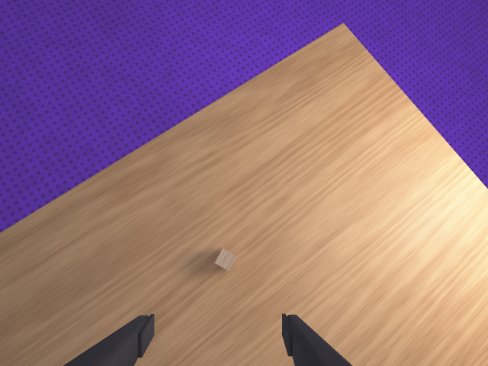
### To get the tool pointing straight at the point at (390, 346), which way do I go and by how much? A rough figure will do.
24 cm right and 18 cm down

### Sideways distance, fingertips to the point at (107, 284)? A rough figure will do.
18 cm left

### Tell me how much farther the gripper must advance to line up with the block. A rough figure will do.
~28 cm

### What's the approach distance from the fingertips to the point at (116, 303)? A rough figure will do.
~27 cm

